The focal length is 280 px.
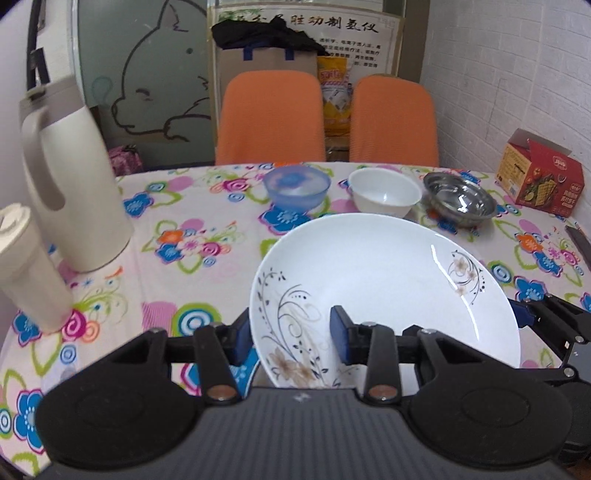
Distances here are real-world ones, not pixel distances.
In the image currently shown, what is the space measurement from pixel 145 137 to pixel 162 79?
0.358 m

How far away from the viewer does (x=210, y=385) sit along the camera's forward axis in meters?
0.062

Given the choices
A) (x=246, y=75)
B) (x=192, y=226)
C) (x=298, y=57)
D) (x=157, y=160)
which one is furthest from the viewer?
(x=157, y=160)

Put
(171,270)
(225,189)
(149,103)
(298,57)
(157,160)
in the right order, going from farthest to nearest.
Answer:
(157,160) → (149,103) → (298,57) → (225,189) → (171,270)

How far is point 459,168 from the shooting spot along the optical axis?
1017 millimetres

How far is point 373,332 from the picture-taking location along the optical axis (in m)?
0.099

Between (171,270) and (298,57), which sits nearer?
(171,270)

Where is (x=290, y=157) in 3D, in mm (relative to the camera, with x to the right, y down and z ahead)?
(-48, -297, 902)

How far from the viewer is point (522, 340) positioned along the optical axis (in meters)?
0.246

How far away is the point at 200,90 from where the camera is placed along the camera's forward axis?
1.196 metres

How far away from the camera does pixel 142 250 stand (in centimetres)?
33.5

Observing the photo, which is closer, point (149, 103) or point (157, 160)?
point (149, 103)

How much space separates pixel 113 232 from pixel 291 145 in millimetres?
692

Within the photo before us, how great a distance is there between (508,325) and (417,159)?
0.971m

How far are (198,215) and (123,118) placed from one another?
1.360 meters

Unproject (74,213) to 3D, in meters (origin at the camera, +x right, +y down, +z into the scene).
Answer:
(-0.278, -0.038, 0.243)

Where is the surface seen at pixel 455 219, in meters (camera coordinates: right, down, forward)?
(0.242, -0.042, 0.394)

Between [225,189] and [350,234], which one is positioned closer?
[350,234]

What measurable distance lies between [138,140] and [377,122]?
1.300 metres

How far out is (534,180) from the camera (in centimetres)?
44.2

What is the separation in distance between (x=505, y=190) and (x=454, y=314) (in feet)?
1.813

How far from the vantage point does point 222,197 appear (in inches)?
17.25

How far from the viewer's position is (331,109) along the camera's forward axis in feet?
3.830
